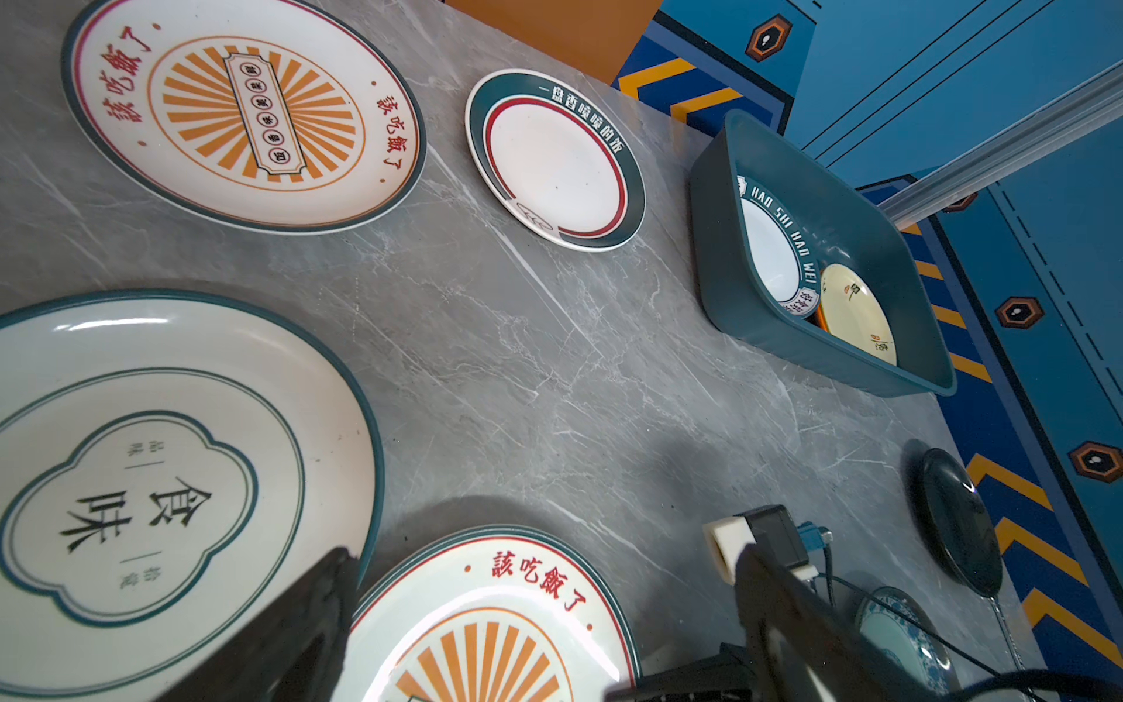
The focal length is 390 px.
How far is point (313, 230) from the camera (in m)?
0.227
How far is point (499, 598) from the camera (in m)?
0.217
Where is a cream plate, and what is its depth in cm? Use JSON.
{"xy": [193, 447], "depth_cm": 18.0}
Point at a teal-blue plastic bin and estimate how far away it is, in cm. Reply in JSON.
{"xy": [851, 235], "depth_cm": 55.2}
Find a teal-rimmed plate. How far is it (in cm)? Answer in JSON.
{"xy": [555, 162], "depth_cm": 36.5}
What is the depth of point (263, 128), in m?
0.247
